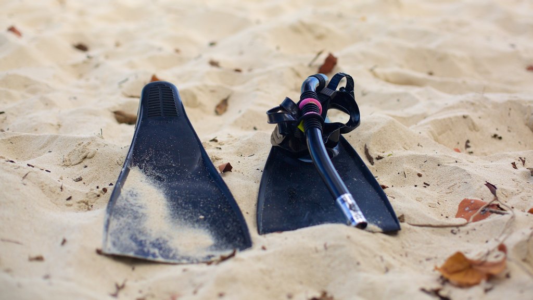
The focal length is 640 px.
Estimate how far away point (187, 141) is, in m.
1.474
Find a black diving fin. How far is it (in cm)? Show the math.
Position in the image: (171, 191)
Opposite edges: (149, 84), (185, 262)
Apparent size = sqrt((185 - 149)^2 + (262 - 84)^2) = 182 px
Real size: about 36.7 cm
Depth = focal length * real size / apparent size = 640 * 36.7 / 182 = 129.1 cm
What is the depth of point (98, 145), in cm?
151.7
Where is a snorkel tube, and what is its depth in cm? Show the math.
Position in the image: (320, 151)
Opposite edges: (303, 83), (352, 225)
Apparent size = sqrt((352 - 303)^2 + (225 - 83)^2) = 150 px
Real size: about 30.5 cm
Depth = focal length * real size / apparent size = 640 * 30.5 / 150 = 130.1 cm
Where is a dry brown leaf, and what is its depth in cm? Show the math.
Position in the image: (470, 269)
Opposite edges: (440, 273), (506, 263)
Apparent size = sqrt((506 - 440)^2 + (273 - 263)^2) = 67 px
Real size: about 11.4 cm
Depth = focal length * real size / apparent size = 640 * 11.4 / 67 = 108.9 cm
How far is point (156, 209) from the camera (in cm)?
126.1
